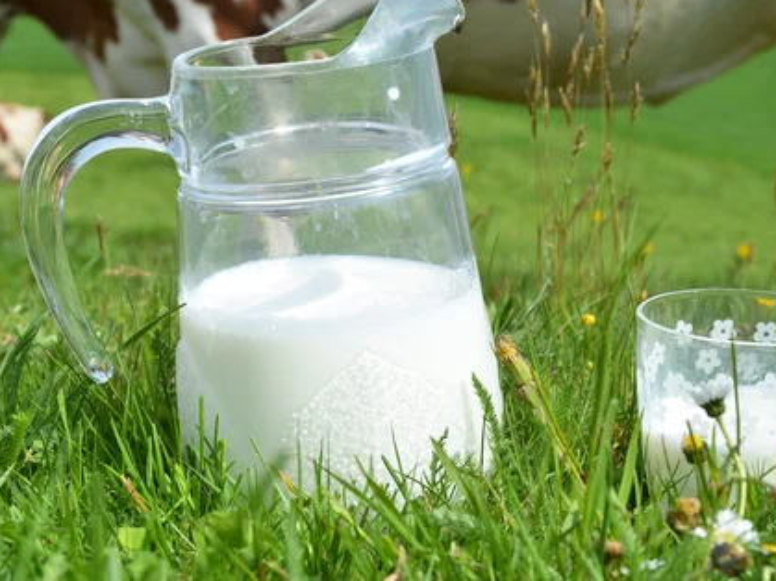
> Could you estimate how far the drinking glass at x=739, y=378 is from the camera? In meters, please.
0.77 meters.
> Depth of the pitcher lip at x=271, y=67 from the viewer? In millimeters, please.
741 millimeters.
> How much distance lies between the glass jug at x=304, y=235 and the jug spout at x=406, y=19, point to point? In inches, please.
4 inches.
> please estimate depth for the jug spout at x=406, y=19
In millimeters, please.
748 millimeters.
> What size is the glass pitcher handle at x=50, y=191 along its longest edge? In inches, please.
4 inches.
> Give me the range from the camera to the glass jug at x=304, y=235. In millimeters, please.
769 millimeters.
